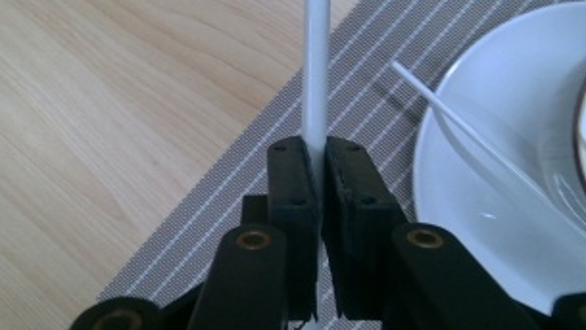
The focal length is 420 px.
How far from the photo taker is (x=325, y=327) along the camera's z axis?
0.827 ft

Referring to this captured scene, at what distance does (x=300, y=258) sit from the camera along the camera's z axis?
7.5 cm

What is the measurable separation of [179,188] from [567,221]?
0.748ft

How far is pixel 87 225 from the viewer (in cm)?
25.0

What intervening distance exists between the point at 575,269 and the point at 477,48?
140 millimetres

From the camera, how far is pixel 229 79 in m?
0.251

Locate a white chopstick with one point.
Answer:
[314, 27]

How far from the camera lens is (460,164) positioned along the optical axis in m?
0.246

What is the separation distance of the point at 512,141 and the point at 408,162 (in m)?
0.061

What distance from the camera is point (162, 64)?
250 mm

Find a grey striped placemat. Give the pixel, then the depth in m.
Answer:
[410,18], 0.252 m

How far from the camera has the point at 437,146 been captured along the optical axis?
24.0 cm

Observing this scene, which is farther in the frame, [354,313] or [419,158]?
[419,158]

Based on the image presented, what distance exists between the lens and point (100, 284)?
0.821 ft

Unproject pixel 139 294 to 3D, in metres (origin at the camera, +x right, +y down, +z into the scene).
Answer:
(-0.092, 0.077, 0.250)

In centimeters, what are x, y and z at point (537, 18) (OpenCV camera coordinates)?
(13.8, -8.4, 23.6)

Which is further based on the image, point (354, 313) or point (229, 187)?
point (229, 187)

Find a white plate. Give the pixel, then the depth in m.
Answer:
(494, 73), 0.240 m

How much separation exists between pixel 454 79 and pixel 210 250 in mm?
172
